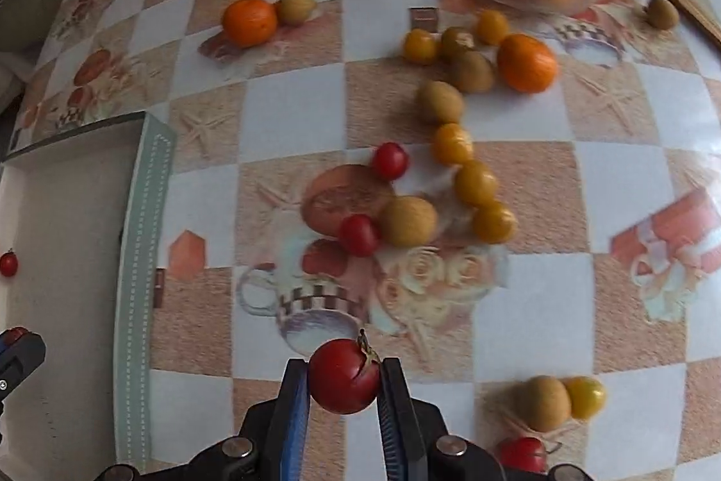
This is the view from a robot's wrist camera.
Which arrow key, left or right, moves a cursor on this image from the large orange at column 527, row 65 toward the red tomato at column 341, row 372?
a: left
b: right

a

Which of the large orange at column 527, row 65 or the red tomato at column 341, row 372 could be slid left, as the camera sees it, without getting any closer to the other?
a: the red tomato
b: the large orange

a

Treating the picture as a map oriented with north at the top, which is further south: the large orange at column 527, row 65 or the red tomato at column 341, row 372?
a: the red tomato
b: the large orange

a

